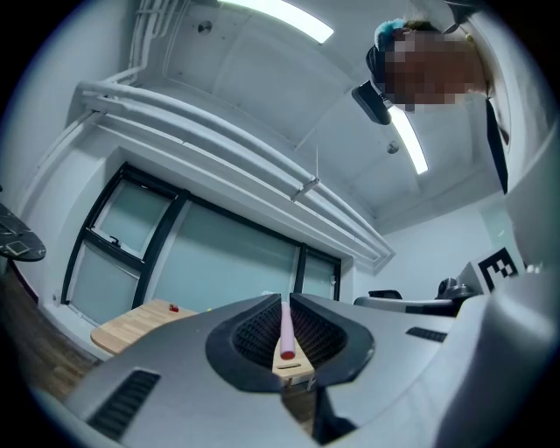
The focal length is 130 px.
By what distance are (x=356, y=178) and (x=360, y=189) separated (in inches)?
13.82

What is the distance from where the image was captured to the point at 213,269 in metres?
1.22

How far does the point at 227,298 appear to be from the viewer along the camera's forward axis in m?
1.20

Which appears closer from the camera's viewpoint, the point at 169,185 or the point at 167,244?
the point at 167,244

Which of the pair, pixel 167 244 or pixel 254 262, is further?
pixel 254 262

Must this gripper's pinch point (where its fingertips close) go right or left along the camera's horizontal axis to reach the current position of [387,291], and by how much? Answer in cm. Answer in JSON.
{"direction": "right", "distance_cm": 88.9}

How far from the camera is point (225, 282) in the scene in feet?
4.08

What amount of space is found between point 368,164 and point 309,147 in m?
1.16

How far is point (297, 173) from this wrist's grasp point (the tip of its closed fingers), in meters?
1.12

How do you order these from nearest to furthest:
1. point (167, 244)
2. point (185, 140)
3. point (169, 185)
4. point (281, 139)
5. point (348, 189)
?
point (185, 140) < point (167, 244) < point (169, 185) < point (281, 139) < point (348, 189)

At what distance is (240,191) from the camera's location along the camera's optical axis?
1316 millimetres

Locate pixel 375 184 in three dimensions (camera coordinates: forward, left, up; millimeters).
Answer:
(2382, -1994, 880)

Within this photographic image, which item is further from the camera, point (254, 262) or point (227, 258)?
point (254, 262)

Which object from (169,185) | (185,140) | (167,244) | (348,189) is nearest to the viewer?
(185,140)

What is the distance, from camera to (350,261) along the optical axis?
209.2 cm

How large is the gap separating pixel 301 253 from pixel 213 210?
1.27 meters

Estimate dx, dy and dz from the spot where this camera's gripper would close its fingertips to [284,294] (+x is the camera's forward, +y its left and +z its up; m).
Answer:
(1.452, -0.032, -0.822)

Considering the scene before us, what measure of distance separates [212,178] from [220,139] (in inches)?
15.09

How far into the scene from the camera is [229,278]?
4.205ft

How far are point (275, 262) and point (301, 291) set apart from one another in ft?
1.70

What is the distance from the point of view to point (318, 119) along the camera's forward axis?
5.262 feet

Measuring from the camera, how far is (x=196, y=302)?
102.6 centimetres

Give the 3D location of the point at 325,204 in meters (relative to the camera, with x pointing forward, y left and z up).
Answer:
(1.465, -0.500, 0.246)

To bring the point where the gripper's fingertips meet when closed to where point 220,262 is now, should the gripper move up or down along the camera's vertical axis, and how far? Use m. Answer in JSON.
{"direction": "down", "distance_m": 0.340}

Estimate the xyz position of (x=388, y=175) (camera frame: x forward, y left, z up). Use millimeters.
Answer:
(2118, -2146, 1007)

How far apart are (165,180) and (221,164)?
2.220 ft

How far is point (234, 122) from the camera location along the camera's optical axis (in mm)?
1430
